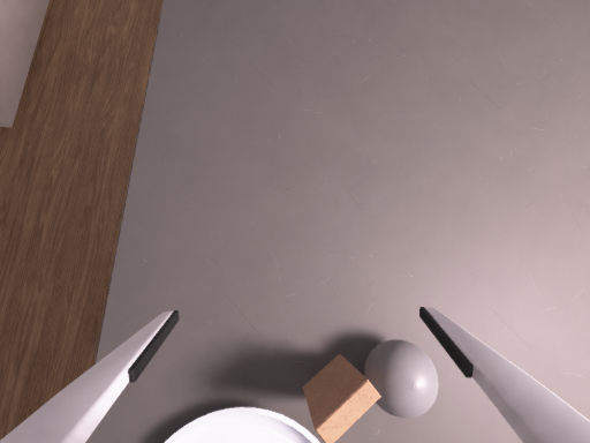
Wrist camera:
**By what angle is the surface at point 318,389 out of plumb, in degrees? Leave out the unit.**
0

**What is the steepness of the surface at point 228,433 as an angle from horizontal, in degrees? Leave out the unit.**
0

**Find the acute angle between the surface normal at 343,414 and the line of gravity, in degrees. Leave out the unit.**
1

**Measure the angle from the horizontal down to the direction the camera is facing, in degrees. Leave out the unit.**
76

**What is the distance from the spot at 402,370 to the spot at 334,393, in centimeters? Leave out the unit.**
5.6

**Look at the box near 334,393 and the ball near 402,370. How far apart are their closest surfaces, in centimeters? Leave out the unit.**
0.7

